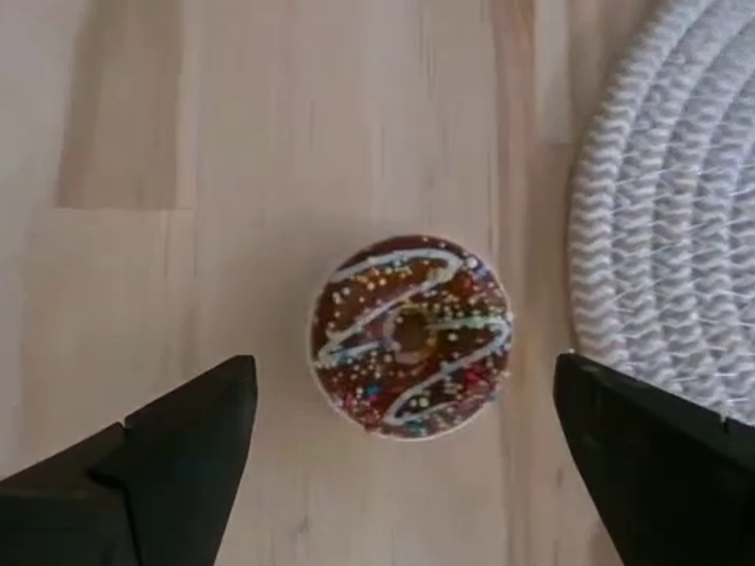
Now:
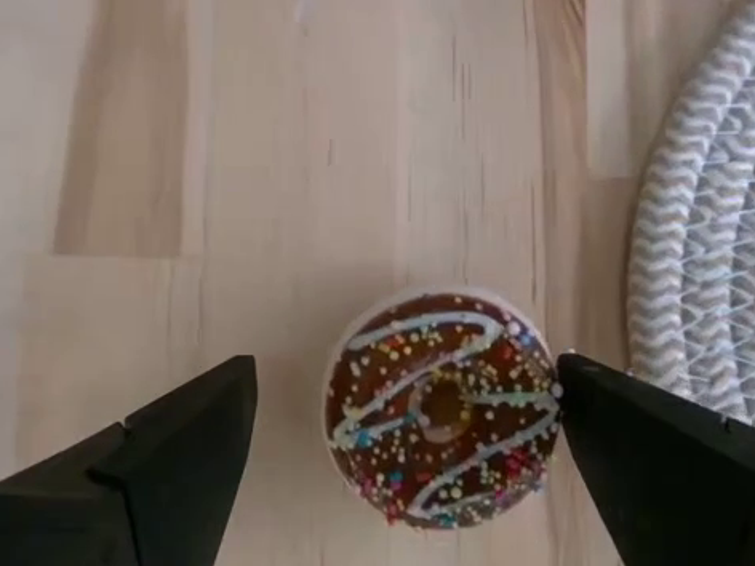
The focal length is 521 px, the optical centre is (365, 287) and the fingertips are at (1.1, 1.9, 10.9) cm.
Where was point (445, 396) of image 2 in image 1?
[413, 327]
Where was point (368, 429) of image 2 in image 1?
[349, 349]
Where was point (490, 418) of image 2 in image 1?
[452, 339]
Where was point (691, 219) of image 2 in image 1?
[620, 177]
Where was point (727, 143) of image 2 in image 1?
[649, 112]
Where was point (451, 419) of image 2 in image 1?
[419, 346]
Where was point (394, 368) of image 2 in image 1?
[371, 297]
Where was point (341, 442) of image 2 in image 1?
[325, 361]
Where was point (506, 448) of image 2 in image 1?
[466, 363]
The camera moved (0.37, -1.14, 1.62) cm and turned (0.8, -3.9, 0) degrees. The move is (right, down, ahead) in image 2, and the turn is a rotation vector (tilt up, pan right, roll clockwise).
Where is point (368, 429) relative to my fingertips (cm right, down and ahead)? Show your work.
Same point in image 1: (349, 349)
Lens distortion: small
Corrected for the turn = (349, 349) rotated by (-0.8, 3.9, 0) degrees = (384, 356)
Disparity in y = 356 - 429 = -73 px
Pixels from centre = 356 - 287 = 69 px
Depth = (focal length · move down - pixels from centre · move ahead) / disparity = (521 · (-1.14) - 69 · 1.62) / (-73) = (-593.94 - 111.78) / (-73) = -705.72 / (-73) = 9.7 cm
Right of the camera = (x - centre x) · depth / focal length = (368 - 365) · 9.7 / 521 = 0.1 cm
Down from the camera = (y - centre y) · depth / focal length = (429 - 287) · 9.7 / 521 = 2.6 cm
From the fingertips = (right, down, depth) - fingertips = (0.1, 2.6, 9.7) - (1.1, 1.9, 10.9) = (-1.0, 0.7, -1.2) cm
Between the fingers? yes
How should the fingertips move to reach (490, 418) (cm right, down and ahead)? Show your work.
Same point in image 1: (452, 339)
Lens distortion: small
Corrected for the turn = (452, 339) rotated by (-0.8, 3.9, 0) degrees = (489, 347)
Disparity in y = 347 - 418 = -71 px
Pixels from centre = 347 - 287 = 60 px
Depth = (focal length · move down - pixels from centre · move ahead) / disparity = (521 · (-1.14) - 60 · 1.62) / (-71) = (-593.94 - 97.2) / (-71) = -691.14 / (-71) = 9.7 cm
Right of the camera = (x - centre x) · depth / focal length = (490 - 365) · 9.7 / 521 = 2.3 cm
Down from the camera = (y - centre y) · depth / focal length = (418 - 287) · 9.7 / 521 = 2.4 cm
From the fingertips = (right, down, depth) - fingertips = (2.3, 2.4, 9.7) - (1.1, 1.9, 10.9) = (1.2, 0.5, -1.2) cm
Between the fingers? yes
